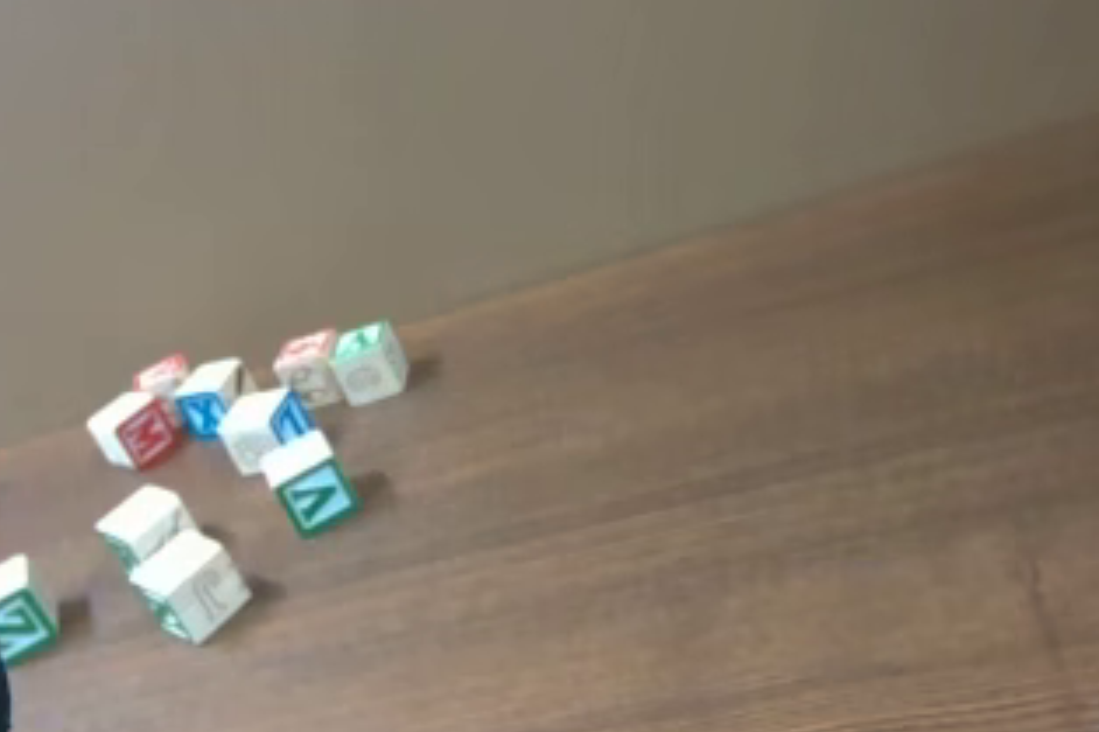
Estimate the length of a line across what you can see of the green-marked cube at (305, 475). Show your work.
Real span ≈ 4.1 cm
Edge pixels: (288, 445), (333, 524)
Span in the image = √((333 − 288)² + (524 − 445)²) = 91 px
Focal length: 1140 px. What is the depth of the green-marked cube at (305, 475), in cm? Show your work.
Depth = focal length × real span / span in the image = 1140 × 4.1 / 91 = 51.4 cm
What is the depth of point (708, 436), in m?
0.470
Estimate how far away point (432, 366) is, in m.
0.618
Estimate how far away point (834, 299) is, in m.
0.530
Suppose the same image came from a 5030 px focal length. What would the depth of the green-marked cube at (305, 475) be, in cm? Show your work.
Depth = focal length × real span / span in the image = 5030 × 4.1 / 91 = 226.6 cm
